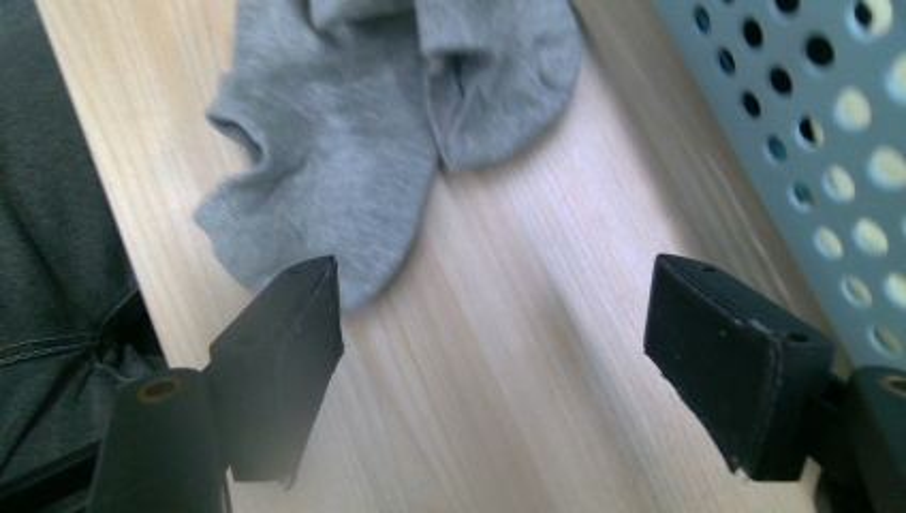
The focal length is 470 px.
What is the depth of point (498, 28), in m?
0.167
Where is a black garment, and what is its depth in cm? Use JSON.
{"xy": [77, 336], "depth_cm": 31.1}
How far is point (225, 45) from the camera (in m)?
0.182
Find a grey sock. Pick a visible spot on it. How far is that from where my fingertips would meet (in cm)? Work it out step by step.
Where the fingertips would meet: pixel (488, 283), depth ≈ 11.2 cm
Grey sock: pixel (319, 103), depth ≈ 16.7 cm
Forward = object depth − fingertip depth = 16.7 − 11.2 = 5.5 cm
Right of the fingertips ≈ -5.7 cm
Down from the fingertips ≈ -6.2 cm
Distance = √(forward² + right² + down²) = √(5.5² + (-5.7)² + (-6.2)²) = 10.1 cm
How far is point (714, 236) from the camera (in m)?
0.156
